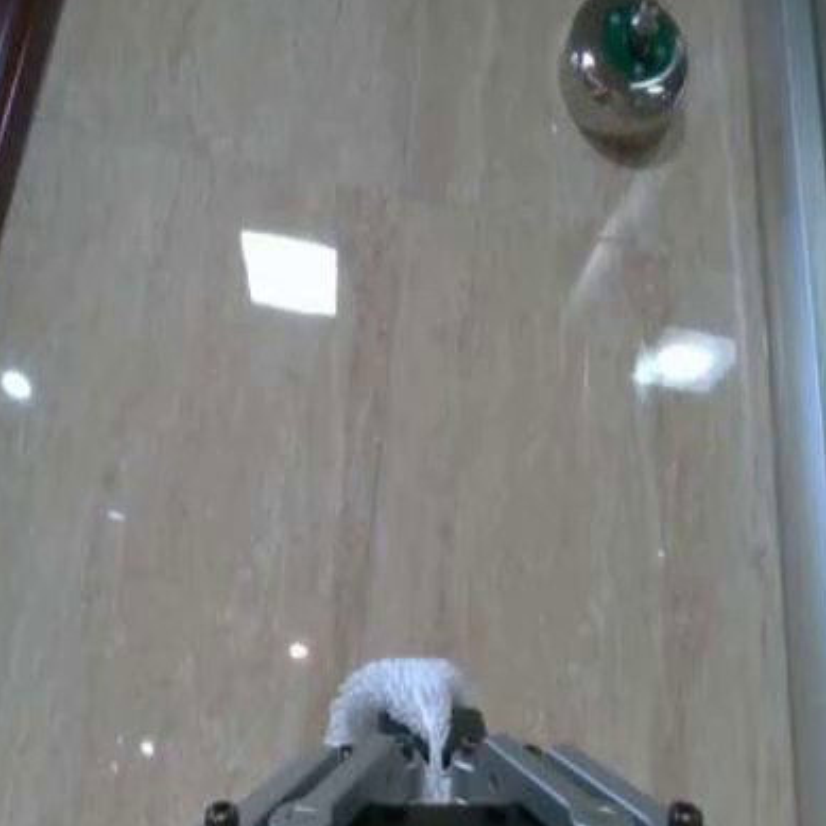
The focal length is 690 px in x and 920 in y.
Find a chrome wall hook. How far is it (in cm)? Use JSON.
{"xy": [625, 60], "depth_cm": 47.4}
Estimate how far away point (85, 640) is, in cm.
37.4
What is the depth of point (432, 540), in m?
0.41
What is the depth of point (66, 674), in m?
0.37
